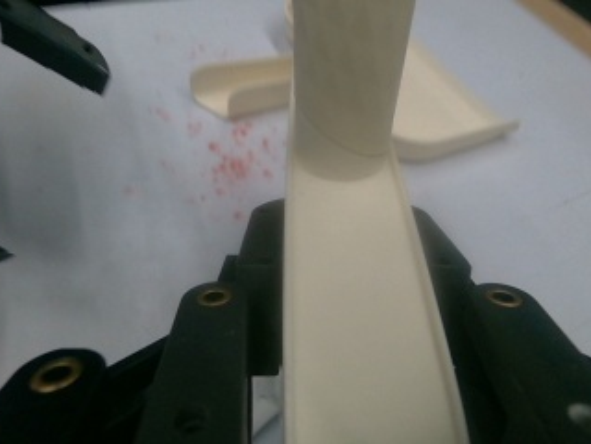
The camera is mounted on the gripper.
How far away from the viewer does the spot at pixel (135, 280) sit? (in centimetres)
18.1 centimetres
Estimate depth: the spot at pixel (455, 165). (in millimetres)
244 millimetres
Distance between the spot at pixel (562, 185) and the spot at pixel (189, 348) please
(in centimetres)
26.2 centimetres
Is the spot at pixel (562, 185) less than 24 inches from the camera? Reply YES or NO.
YES
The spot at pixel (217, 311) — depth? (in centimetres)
6.9 centimetres
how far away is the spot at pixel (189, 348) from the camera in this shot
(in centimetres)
6.1 centimetres
